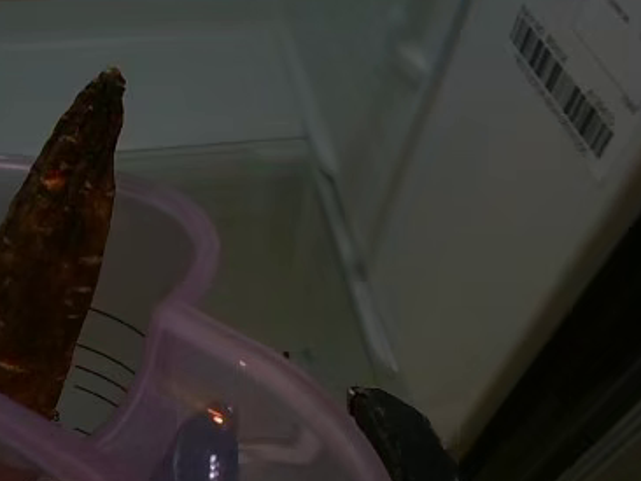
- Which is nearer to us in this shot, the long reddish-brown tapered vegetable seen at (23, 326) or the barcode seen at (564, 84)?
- The long reddish-brown tapered vegetable
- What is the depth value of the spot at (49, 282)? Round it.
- 11 centimeters
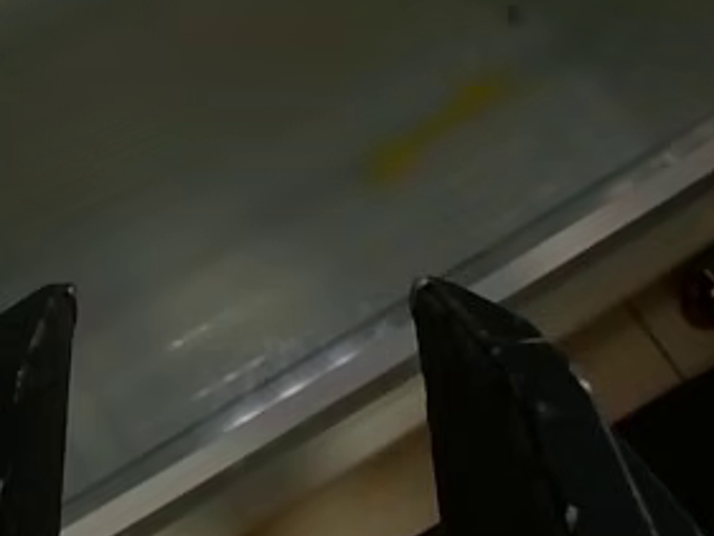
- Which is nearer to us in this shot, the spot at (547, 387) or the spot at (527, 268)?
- The spot at (547, 387)
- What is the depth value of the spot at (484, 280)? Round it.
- 48 centimeters
